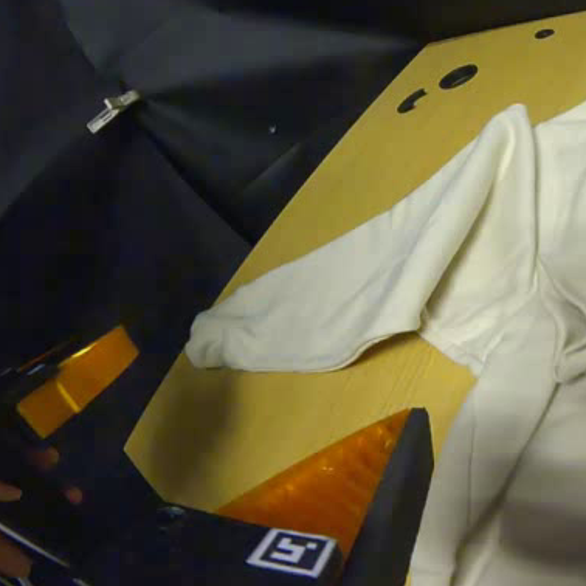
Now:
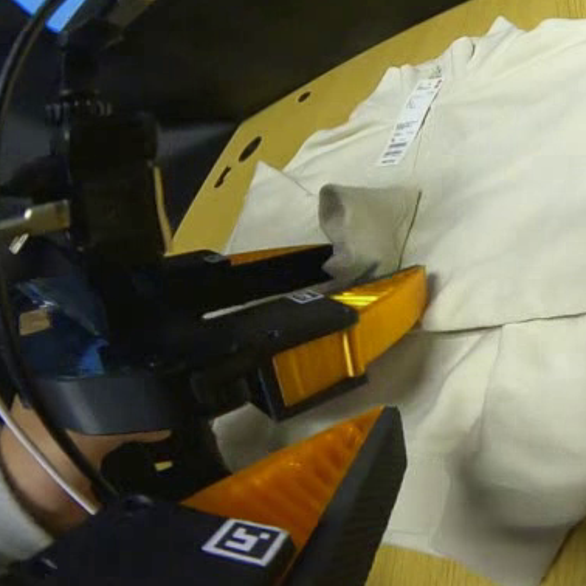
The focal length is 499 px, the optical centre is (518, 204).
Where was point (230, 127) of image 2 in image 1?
[413, 45]
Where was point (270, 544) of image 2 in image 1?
on the gripper
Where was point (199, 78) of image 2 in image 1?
out of view
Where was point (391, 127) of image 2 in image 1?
out of view
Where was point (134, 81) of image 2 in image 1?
out of view
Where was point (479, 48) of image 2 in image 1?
out of view
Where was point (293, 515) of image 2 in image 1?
on the gripper
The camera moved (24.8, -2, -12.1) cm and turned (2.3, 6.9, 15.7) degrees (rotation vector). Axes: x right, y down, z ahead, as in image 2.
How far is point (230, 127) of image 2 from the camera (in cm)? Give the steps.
Match in image 1: (413, 45)
Lens distortion: too large to triangulate
Depth by eye ≈ 85.5 cm
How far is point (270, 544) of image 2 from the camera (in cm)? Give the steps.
Match in image 1: it moves with the camera, so can't triangulate
Depth by eye ≈ 6.2 cm
